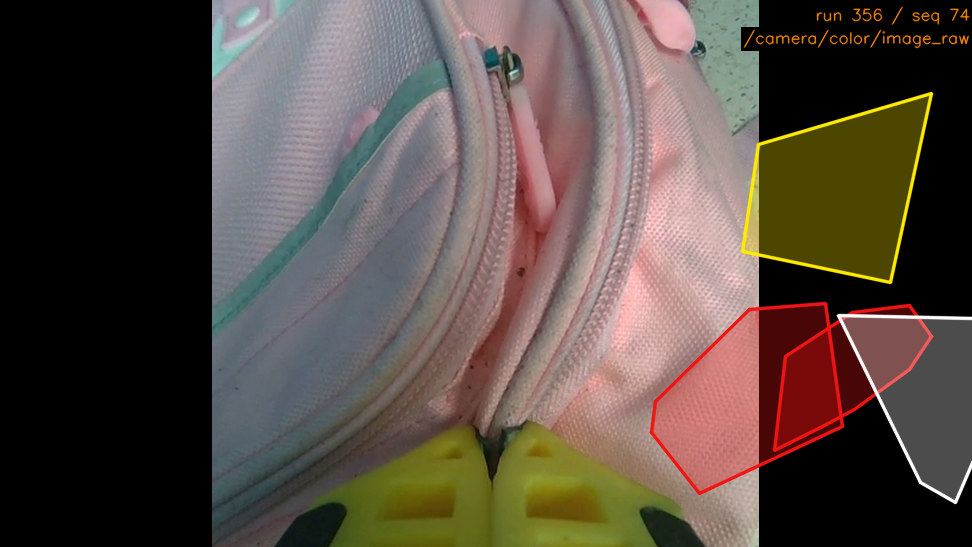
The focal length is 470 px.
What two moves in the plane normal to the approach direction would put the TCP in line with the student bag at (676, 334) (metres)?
Right by 0.035 m, up by 0.024 m
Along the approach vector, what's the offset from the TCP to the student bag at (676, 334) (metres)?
0.008 m
